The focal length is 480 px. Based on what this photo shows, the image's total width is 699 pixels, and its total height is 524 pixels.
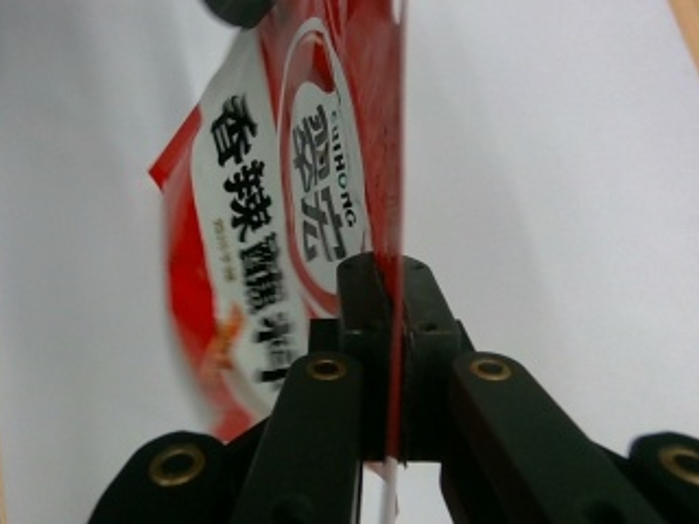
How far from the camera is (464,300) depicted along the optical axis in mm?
287

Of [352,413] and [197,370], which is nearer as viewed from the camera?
[352,413]

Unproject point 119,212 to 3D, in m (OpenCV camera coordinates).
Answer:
(-0.126, -0.027, 0.256)

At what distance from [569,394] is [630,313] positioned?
7.1 centimetres

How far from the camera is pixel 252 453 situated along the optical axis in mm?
65

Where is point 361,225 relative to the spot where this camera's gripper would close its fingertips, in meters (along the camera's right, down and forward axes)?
(-0.003, -0.015, 0.002)

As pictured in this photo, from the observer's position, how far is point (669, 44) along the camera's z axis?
1.229 feet

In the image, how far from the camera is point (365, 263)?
0.108 metres

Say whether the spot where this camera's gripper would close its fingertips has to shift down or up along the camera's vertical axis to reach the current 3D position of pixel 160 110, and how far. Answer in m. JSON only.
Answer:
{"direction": "up", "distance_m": 0.096}

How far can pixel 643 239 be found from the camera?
0.325 meters

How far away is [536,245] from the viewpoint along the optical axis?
30.7 cm

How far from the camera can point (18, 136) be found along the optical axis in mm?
255

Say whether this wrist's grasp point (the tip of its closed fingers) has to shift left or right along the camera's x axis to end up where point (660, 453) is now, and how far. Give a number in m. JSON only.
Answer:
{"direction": "right", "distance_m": 0.032}

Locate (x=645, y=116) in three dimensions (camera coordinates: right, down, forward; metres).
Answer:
(0.217, -0.107, 0.352)

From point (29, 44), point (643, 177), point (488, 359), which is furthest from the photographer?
point (643, 177)

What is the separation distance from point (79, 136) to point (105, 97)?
0.094 ft

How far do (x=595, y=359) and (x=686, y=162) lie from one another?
0.171 metres

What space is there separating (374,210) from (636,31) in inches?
15.16

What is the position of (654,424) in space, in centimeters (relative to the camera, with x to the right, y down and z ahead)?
(18.6, 10.0, 29.3)

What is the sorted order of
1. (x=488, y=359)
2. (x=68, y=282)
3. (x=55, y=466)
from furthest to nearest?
(x=68, y=282) → (x=55, y=466) → (x=488, y=359)

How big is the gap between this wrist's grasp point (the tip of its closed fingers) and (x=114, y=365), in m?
0.182

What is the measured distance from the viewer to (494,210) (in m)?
0.306

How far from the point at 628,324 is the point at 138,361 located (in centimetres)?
29.4

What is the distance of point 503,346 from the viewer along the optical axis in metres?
0.285

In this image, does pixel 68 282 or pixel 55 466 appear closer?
pixel 55 466

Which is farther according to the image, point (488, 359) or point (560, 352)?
point (560, 352)

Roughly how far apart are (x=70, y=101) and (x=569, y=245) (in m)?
0.316
